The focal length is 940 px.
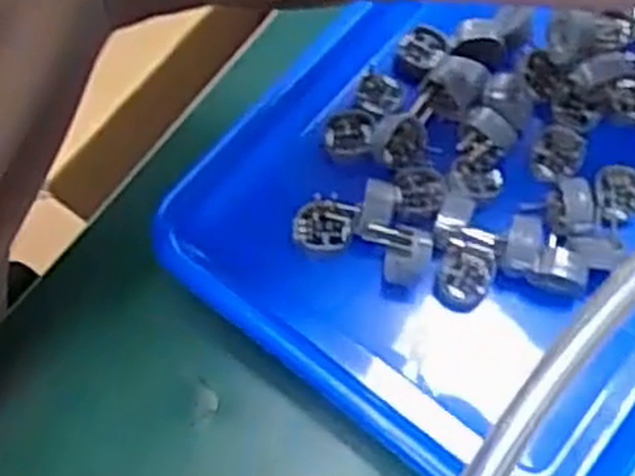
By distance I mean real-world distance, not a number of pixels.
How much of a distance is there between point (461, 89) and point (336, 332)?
141 millimetres

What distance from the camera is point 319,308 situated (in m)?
0.469

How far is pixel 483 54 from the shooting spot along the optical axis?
493 millimetres

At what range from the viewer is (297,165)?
485mm

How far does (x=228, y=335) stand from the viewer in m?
0.455

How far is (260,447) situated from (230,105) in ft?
0.576

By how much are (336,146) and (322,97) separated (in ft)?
0.091

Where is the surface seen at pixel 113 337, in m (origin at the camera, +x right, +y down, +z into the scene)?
(-0.098, 0.048, 0.455)

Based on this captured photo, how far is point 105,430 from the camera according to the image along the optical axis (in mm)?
441

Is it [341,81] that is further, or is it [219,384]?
[341,81]

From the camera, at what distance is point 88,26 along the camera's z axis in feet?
0.904

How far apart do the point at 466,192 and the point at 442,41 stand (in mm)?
88

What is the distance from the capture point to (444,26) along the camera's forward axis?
0.501 metres

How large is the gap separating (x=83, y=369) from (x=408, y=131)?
0.652ft

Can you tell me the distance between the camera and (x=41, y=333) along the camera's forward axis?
45.7 cm

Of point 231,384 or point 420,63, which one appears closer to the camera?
point 231,384

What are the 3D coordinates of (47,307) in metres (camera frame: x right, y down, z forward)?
(-0.132, 0.034, 0.461)

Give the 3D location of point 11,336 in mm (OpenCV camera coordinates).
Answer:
(-148, 47, 456)

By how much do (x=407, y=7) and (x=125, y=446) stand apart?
26.4cm

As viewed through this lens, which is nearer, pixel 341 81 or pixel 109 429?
pixel 109 429

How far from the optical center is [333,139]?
48.7cm
